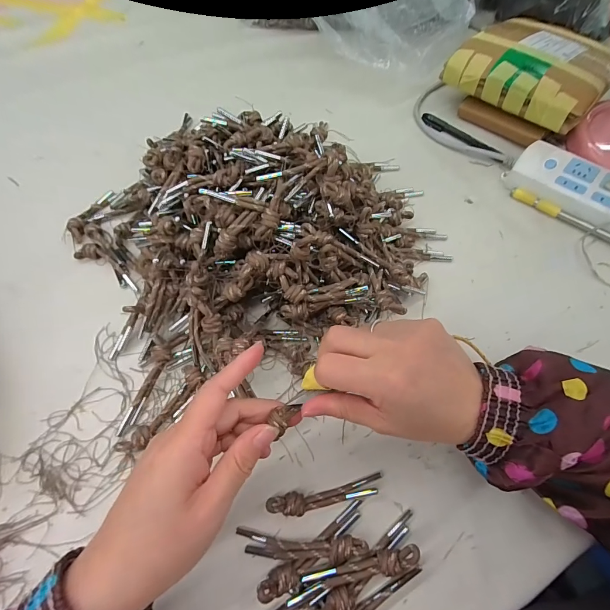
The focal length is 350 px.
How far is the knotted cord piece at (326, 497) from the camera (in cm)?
26.5
